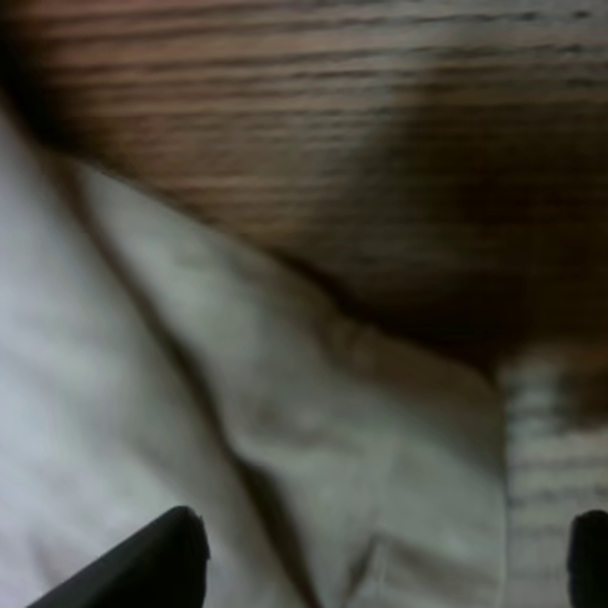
how far from the cloth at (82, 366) are the gripper tips right now
Use cm. Answer: 6.9 centimetres.
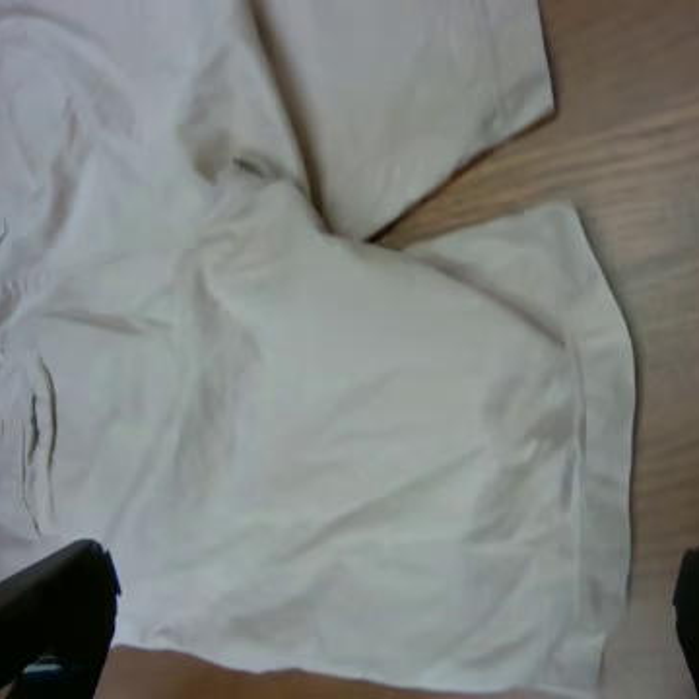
how far from the cloth at (311, 410) are the gripper tips right now
Use cm. Answer: 29.8 centimetres.
